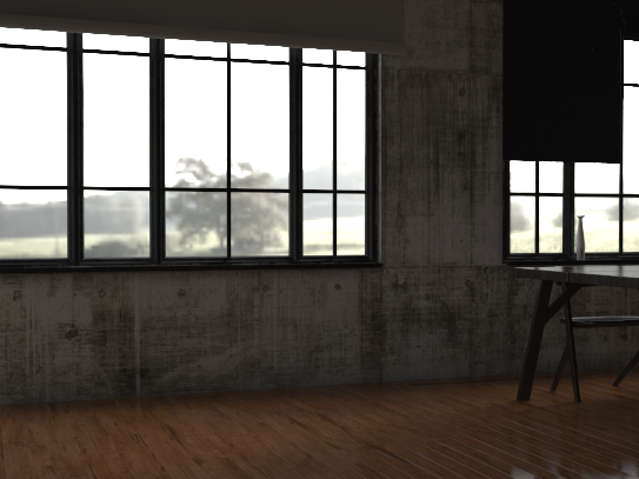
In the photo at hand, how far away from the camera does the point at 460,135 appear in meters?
8.92

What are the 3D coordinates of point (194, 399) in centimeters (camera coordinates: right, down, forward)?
(-93, 121, 798)

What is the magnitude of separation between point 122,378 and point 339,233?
6.84 feet

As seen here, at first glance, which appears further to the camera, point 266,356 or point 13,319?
point 266,356

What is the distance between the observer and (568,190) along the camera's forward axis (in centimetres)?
933

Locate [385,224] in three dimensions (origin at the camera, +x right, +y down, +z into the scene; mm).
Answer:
(555, -128, 8723)

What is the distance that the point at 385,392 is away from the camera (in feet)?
26.9

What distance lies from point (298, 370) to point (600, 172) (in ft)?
11.1

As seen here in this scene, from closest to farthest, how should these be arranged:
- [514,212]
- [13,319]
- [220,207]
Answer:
[13,319] → [220,207] → [514,212]

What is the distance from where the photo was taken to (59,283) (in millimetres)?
7945

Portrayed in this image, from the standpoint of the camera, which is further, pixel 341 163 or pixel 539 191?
pixel 539 191

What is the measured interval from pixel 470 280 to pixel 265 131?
7.15 feet

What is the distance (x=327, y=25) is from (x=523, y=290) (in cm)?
286

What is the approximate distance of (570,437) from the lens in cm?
637

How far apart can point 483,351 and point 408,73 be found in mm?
2481

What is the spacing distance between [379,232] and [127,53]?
2.46 meters

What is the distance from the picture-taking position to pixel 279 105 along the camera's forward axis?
28.0 feet

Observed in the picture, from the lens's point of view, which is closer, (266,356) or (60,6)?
(60,6)

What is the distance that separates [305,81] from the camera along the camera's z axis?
8.61m

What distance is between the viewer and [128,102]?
26.8 feet

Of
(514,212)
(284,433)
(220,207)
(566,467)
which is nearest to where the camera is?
(566,467)

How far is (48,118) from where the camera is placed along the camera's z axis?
315 inches

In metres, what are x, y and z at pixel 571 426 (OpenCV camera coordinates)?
(1.65, 1.23, 6.71)
